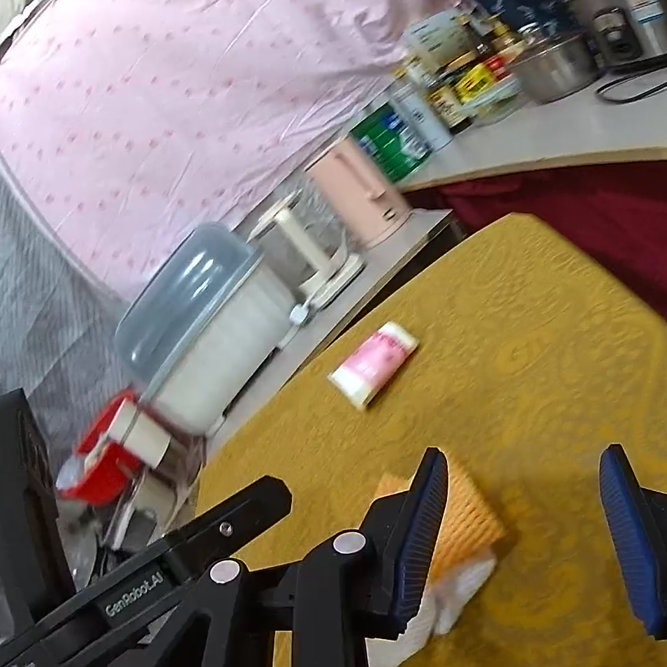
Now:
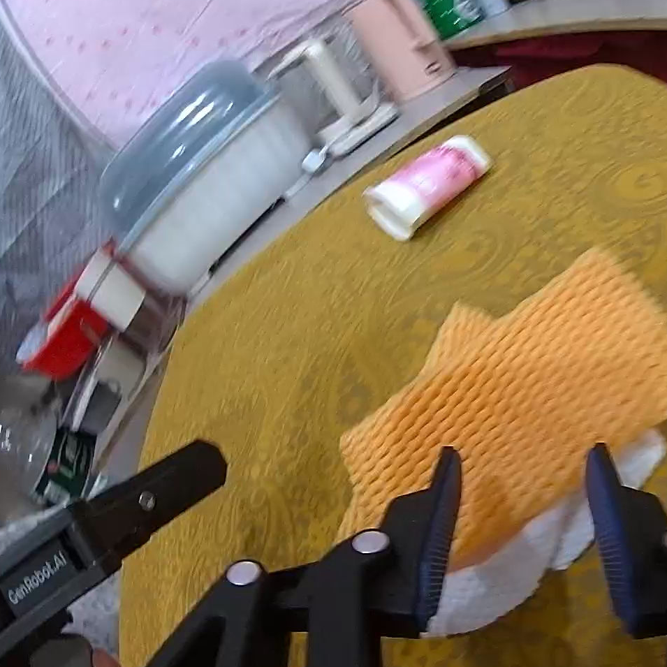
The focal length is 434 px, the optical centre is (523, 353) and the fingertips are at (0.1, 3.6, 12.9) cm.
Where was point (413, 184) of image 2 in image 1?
[359, 371]
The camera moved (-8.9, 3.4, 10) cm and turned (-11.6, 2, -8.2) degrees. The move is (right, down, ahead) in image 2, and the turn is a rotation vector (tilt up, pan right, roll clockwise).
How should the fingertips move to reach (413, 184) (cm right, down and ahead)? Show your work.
Match in image 1: (359, 371)
Lens distortion: too large to triangulate
Depth ≈ 28.5 cm
Right of the camera ≈ -7.8 cm
Down from the camera ≈ -12.0 cm
Offset = (right, down, depth) - fingertips = (-7.8, -12.0, 28.5) - (0.1, 3.6, 12.9) = (-7.9, -15.6, 15.6) cm
Would the fingertips close on that exact spot? no
